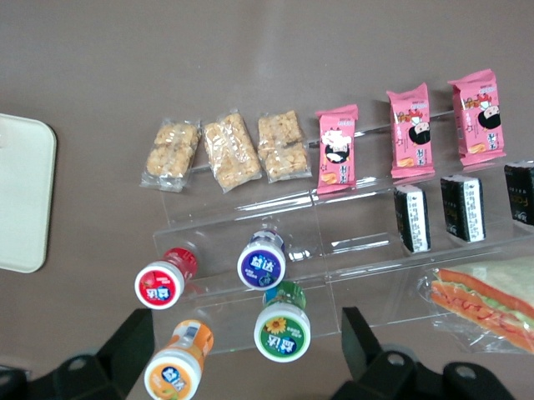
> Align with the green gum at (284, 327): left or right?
right
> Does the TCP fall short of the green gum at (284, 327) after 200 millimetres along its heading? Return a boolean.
false
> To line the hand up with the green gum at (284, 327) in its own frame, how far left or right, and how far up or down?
right by 22 millimetres, down by 86 millimetres
